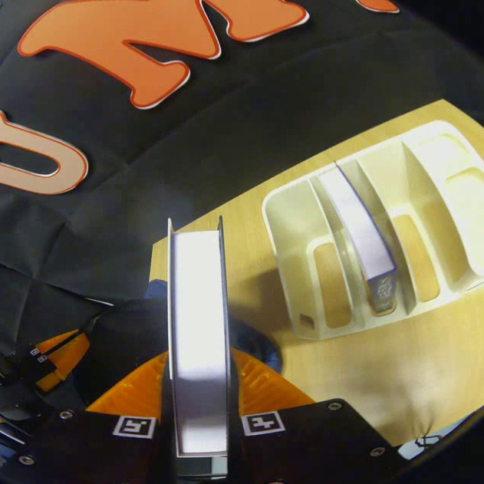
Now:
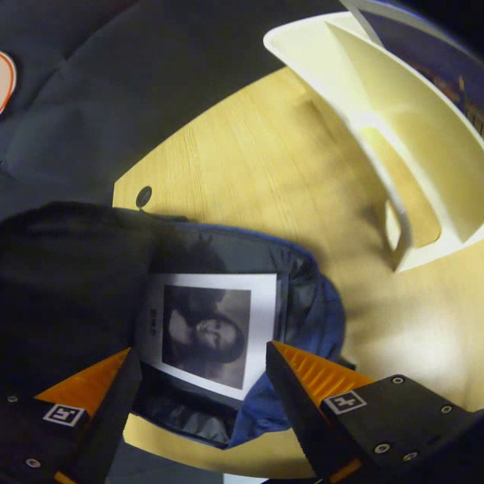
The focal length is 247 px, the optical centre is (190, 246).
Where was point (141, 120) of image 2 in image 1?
[180, 206]
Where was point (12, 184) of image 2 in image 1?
[74, 238]
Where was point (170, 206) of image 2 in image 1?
hidden
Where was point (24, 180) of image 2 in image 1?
[83, 236]
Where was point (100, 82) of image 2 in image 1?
[152, 182]
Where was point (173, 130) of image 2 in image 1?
[202, 212]
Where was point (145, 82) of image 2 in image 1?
[185, 183]
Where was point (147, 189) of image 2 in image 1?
hidden
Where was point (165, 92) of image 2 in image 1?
[198, 190]
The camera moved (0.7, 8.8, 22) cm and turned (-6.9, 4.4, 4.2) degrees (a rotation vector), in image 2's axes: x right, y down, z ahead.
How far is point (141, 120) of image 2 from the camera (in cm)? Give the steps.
In image 1: (180, 206)
Lens distortion: too large to triangulate
Depth: about 43.9 cm
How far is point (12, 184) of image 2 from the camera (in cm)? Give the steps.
In image 1: (74, 238)
Lens distortion: too large to triangulate
Depth: about 48.3 cm
